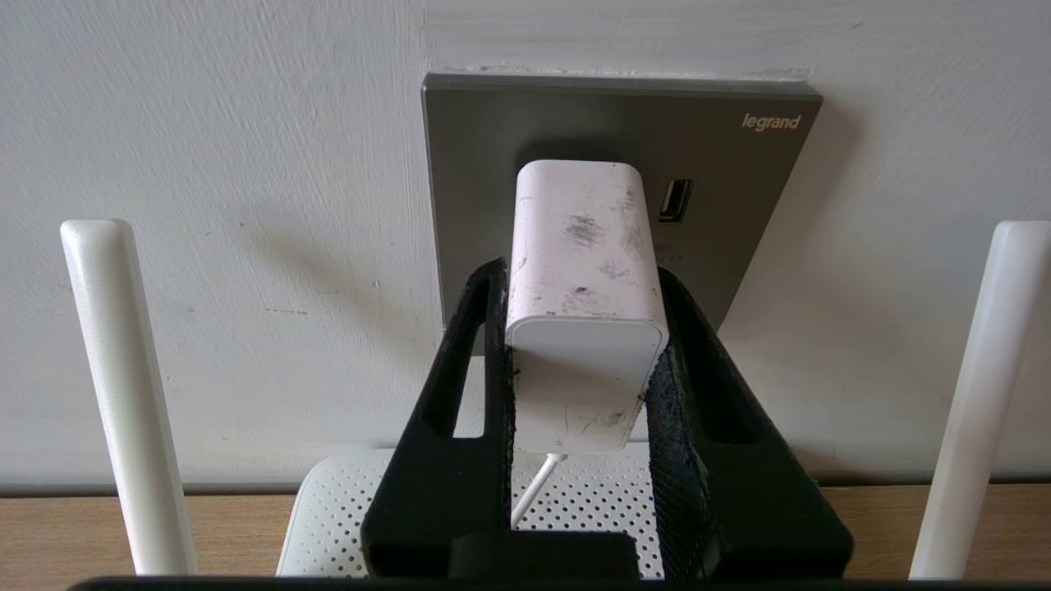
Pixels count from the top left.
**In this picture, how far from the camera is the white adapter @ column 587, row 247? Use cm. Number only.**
10.6

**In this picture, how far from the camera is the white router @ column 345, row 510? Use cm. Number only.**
20.1

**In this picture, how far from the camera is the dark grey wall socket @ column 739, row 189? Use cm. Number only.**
13.1

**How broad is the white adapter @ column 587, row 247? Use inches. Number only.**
1.1

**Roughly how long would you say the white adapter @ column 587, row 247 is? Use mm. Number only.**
68

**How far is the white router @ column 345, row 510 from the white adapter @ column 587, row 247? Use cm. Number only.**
15.3

